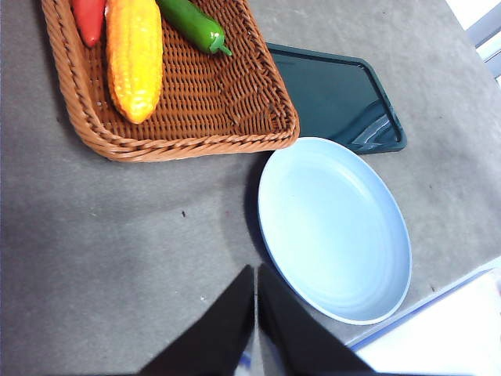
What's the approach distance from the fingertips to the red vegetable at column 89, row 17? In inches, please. 9
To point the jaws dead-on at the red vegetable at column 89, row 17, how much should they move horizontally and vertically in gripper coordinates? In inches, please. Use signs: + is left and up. 6, 4
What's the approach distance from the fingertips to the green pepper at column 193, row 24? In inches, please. 11
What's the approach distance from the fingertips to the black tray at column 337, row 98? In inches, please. 16
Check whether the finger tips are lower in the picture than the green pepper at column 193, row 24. yes
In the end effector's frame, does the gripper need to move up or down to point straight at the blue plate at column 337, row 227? down
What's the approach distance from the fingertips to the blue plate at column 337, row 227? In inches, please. 10
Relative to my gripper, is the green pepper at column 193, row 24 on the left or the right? left
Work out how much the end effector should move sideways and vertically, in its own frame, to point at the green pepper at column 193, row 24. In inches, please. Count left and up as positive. 3, 4
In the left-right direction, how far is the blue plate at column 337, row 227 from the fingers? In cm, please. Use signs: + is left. -9
